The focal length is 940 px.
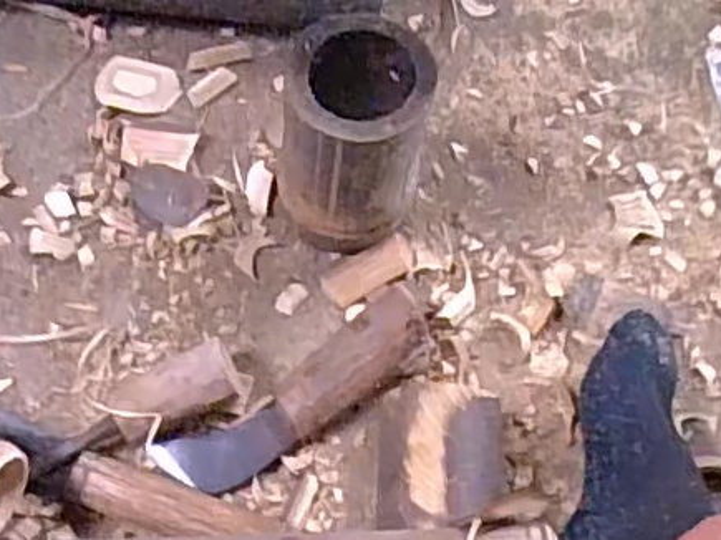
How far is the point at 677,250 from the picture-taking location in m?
0.692

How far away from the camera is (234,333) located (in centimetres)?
65.1

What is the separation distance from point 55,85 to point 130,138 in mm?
78

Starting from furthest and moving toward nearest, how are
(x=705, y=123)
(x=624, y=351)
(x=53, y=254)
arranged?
(x=705, y=123) > (x=53, y=254) > (x=624, y=351)

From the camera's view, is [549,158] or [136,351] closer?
[136,351]

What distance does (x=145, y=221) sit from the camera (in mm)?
674

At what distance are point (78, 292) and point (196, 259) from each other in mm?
84

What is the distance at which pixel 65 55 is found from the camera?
72.7cm

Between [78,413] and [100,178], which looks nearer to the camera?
[78,413]

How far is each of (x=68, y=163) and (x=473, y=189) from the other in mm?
298

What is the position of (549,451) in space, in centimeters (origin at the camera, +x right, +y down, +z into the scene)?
(12.7, 12.2, 62.9)

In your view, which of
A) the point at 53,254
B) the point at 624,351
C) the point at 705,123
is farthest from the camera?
the point at 705,123

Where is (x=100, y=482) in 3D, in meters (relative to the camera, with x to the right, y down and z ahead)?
(-0.161, 0.132, 0.584)

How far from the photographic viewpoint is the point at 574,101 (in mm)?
738

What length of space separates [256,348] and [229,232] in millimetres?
86

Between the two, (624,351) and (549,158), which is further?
(549,158)

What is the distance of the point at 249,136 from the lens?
710 mm

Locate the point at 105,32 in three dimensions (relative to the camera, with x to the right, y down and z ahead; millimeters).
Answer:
(-198, -185, 734)

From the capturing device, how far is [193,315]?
65.2cm

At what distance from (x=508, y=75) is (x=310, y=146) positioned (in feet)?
0.794

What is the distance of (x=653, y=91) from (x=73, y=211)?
1.499 ft

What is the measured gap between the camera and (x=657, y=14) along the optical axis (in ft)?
2.566

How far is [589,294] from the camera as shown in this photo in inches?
25.75
